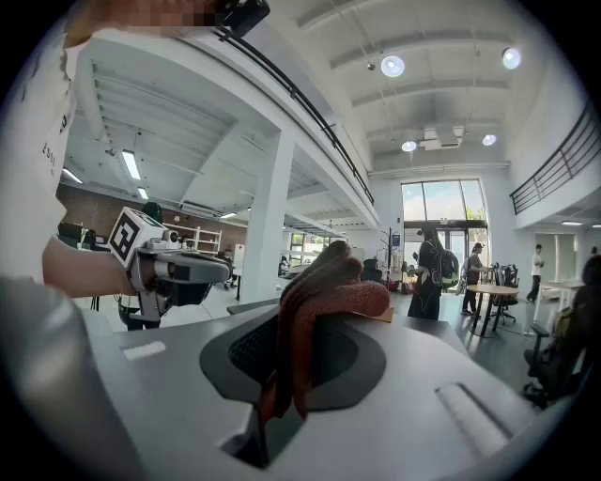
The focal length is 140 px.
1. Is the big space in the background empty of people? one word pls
No
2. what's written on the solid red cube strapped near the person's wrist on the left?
The cube near the wrist is white, not red, and it shows a black-and-white square marker pattern.
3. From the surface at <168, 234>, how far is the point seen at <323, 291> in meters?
0.25 metres
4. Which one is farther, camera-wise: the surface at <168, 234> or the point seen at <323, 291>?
The surface at <168, 234>
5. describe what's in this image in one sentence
A fisheye view from a gripper with a reddish-brown textured object at its centre, a person's arm wearing a device with a black-and-white marker on the left, and a bright, high-ceilinged workspace with several people in the background.
